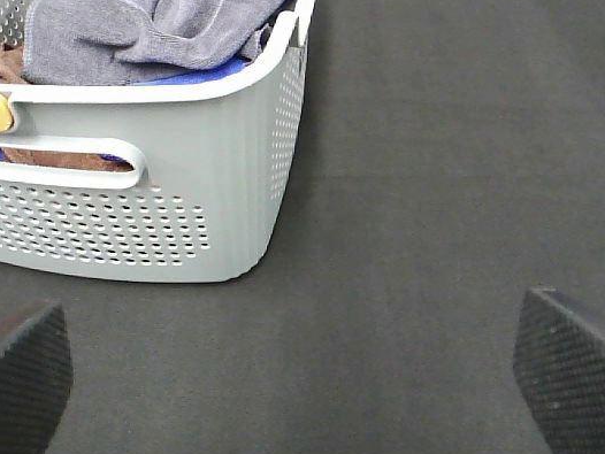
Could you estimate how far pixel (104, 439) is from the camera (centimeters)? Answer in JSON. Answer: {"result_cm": 34.7}
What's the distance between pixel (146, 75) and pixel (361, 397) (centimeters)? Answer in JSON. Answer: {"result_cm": 29.5}
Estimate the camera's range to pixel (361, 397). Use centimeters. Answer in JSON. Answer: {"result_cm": 36.6}
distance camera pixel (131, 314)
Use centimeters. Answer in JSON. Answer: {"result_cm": 39.4}
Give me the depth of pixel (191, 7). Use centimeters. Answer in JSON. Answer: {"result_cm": 46.2}
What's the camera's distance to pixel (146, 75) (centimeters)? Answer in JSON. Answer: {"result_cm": 45.3}
